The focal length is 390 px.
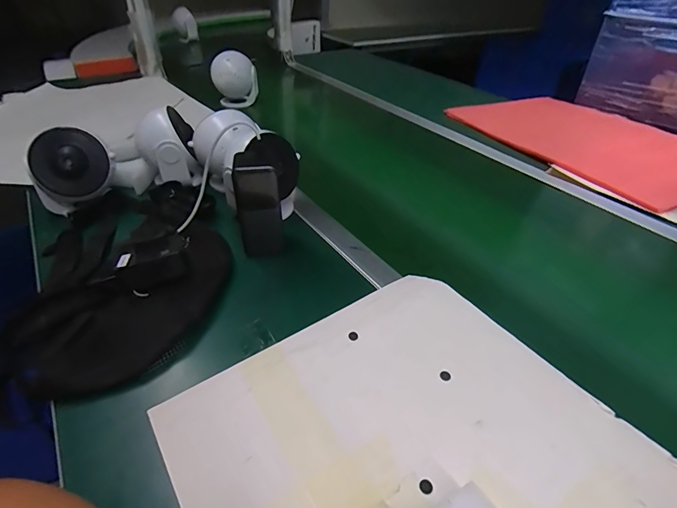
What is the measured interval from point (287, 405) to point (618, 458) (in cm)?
28.6

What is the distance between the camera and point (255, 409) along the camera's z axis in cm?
35.5

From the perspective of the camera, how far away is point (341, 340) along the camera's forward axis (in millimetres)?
419

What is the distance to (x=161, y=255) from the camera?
0.466m

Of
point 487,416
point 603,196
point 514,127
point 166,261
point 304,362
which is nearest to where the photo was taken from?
point 487,416

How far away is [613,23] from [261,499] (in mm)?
1218

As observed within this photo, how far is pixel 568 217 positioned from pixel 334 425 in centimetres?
102.8

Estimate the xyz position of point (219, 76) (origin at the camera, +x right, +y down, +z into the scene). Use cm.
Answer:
(-28.8, -43.0, 94.3)

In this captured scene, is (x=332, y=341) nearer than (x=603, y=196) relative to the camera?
Yes

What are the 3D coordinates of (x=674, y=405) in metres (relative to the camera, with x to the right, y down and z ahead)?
(0.814, 0.367, 0.949)

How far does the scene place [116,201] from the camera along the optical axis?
1.970 feet

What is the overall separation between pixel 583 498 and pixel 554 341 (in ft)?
3.070

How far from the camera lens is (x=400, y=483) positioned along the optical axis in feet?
1.014

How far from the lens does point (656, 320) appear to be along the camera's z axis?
97.9cm

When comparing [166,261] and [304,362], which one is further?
[166,261]

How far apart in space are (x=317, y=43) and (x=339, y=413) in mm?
1901

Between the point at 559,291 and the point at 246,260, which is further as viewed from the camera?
the point at 559,291

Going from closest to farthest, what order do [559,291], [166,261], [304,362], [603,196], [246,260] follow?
[304,362] < [166,261] < [246,260] < [603,196] < [559,291]

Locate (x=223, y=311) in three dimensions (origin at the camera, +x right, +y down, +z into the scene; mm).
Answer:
(-133, 66, 450)

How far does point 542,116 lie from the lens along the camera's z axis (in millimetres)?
1007

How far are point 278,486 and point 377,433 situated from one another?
0.301ft

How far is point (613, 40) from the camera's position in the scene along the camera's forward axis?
945mm

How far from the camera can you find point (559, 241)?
3.687 feet
